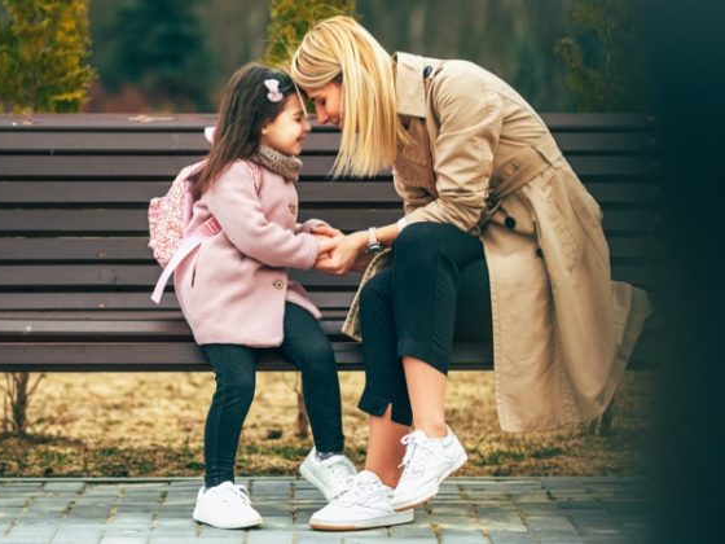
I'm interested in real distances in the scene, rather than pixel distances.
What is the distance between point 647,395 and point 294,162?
322 centimetres

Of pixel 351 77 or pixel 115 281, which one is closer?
pixel 351 77

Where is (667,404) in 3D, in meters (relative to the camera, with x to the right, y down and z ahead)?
(0.14, 0.06, 0.70)

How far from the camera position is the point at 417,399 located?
3.60 m

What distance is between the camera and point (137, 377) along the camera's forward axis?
22.8ft

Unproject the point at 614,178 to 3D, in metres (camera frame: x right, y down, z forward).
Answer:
(0.80, -0.30, 4.70)

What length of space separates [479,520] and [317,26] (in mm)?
1347

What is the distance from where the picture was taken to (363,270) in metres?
4.12

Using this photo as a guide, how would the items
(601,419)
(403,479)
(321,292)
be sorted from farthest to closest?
1. (601,419)
2. (321,292)
3. (403,479)

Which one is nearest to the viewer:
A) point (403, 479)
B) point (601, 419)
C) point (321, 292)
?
point (403, 479)

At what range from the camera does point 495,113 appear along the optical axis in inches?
150

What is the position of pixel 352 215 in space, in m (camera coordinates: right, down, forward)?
(-0.03, -0.18, 4.68)

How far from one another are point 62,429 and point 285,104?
2.32 meters

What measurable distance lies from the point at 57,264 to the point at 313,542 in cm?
153

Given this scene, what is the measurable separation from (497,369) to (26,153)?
6.08 feet

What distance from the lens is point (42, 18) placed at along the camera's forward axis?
5747mm

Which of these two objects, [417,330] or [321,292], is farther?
[321,292]

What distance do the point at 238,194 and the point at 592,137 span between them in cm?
141

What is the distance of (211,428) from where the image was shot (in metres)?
3.75

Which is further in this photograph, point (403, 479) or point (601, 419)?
point (601, 419)

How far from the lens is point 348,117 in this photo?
3.78 m

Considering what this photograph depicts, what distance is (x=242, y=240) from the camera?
3.80 m

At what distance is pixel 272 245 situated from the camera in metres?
3.80
